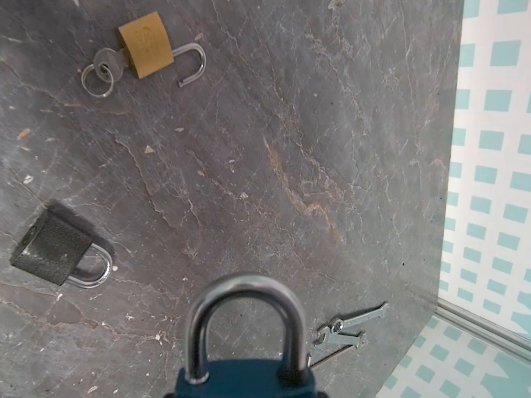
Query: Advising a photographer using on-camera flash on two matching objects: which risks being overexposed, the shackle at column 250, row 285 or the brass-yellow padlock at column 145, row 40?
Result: the shackle
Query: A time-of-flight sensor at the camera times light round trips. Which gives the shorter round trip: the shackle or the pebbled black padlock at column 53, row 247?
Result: the shackle
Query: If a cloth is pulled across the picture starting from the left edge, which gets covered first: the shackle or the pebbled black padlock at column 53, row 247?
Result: the pebbled black padlock
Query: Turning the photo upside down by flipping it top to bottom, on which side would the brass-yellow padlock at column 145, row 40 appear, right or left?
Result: left
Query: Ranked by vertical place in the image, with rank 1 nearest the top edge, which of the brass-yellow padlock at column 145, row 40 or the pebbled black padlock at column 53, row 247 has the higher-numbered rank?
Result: the pebbled black padlock
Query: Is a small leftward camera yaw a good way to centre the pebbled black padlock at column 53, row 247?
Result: yes
